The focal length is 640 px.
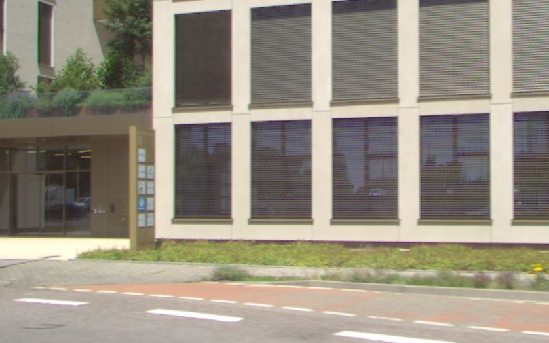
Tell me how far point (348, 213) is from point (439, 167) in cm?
311

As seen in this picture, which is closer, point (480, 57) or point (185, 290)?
point (185, 290)

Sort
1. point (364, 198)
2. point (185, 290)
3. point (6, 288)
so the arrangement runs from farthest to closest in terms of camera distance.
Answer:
point (364, 198) > point (6, 288) > point (185, 290)

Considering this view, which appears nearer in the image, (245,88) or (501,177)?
(501,177)

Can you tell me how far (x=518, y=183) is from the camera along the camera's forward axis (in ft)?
58.8

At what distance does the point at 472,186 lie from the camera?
1849 cm

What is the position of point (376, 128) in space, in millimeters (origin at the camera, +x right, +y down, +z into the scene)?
(3141, -1272, 19445)

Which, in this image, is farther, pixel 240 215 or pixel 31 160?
pixel 31 160

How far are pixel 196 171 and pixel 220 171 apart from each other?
938 mm

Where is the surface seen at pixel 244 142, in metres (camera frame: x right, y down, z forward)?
(-0.88, -0.90, 20.76)

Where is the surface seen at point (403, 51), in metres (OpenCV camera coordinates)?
(3.90, -3.46, 19.04)

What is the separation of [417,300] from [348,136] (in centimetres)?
1105

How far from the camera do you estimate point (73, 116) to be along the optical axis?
2522cm

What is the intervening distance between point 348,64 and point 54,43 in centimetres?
1933

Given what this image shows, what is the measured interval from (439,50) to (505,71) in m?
2.02

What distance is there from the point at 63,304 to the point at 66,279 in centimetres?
415

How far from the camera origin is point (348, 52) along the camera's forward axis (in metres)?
19.8

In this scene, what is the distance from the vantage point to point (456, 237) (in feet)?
59.9

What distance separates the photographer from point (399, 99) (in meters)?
19.0

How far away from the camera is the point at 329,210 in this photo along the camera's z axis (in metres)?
19.7

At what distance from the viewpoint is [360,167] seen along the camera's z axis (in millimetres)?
19866

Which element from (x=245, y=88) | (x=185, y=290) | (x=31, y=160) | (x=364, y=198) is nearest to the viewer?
(x=185, y=290)

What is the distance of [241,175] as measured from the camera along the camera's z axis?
818 inches
